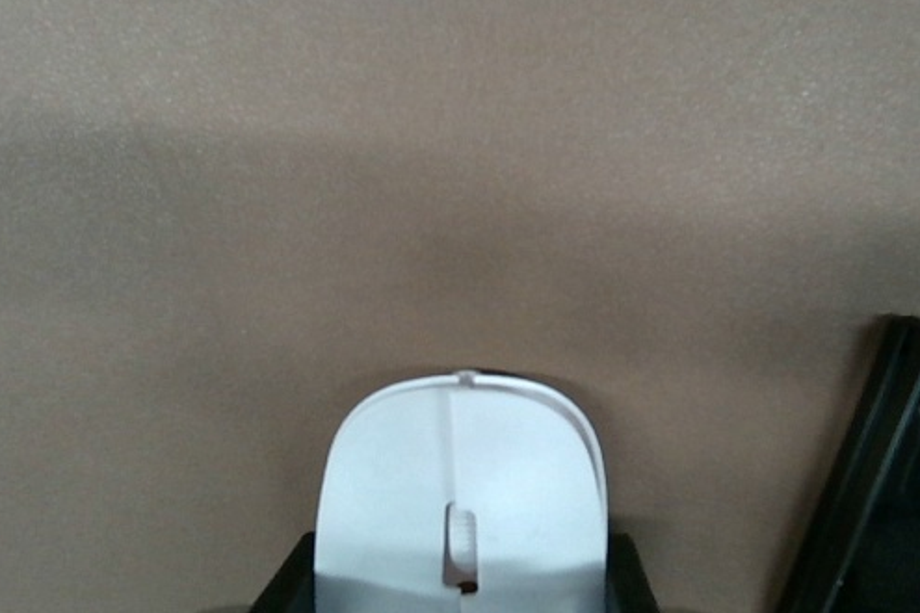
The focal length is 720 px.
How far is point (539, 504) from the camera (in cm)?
13.2
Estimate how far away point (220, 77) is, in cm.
13.3
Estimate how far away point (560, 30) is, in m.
0.133
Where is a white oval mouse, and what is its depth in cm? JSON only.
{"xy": [461, 528], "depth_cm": 13.2}
